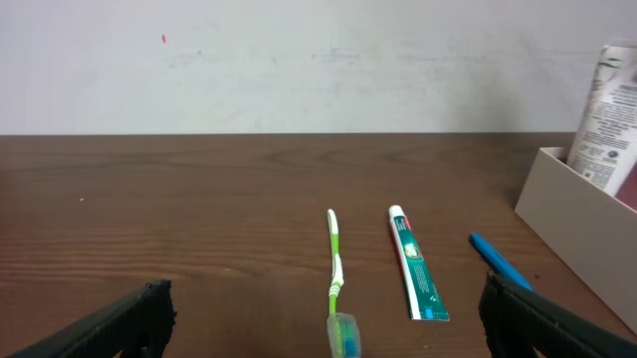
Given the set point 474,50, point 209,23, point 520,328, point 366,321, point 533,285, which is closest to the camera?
point 520,328

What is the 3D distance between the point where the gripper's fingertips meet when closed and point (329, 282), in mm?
227

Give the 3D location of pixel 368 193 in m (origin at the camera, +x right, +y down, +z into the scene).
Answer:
(0.067, 0.019, 0.451)

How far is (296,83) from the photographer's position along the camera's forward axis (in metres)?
0.570

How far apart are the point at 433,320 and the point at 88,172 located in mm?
509

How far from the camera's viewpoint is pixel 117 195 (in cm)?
43.1

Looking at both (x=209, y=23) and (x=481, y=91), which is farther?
(x=481, y=91)

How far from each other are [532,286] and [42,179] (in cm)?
63.6

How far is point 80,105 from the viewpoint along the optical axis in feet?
1.851

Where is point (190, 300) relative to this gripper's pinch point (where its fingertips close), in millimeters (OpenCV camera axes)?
(-117, 76, 196)

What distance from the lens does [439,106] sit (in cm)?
61.4

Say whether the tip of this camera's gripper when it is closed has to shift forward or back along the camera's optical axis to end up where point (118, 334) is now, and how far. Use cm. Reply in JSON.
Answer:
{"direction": "back", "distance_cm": 2.1}

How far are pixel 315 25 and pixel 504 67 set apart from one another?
351 mm

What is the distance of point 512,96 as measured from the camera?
24.19 inches

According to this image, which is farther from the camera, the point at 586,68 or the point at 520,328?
the point at 586,68

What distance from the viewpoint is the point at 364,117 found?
2.016 ft

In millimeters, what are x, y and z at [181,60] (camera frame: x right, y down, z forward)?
(-232, -200, 536)

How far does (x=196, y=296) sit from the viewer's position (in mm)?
294

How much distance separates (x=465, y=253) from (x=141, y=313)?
0.342 m

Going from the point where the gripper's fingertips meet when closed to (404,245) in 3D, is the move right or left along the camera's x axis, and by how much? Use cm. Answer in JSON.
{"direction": "right", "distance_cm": 8.7}

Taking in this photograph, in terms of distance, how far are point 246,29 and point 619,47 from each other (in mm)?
471

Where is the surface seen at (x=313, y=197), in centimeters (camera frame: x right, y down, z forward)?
(-1.0, 2.4, 43.8)

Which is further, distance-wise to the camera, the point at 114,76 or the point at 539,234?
the point at 114,76

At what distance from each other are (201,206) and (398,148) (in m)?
0.343

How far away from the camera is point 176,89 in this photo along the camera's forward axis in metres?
0.560

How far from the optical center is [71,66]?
53.0 cm

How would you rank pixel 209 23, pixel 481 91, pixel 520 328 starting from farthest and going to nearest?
pixel 481 91, pixel 209 23, pixel 520 328
